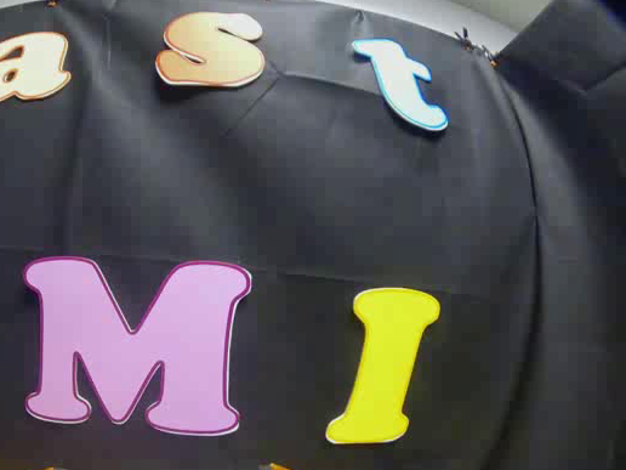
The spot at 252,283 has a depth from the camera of 572 mm.
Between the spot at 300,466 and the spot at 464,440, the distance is 356 mm.
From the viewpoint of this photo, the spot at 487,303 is 696 mm away.
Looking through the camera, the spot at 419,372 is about 636 mm away.
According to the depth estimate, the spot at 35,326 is 467 mm from the camera.
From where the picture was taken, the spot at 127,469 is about 477 mm away.
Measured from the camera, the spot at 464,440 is 656 mm away.
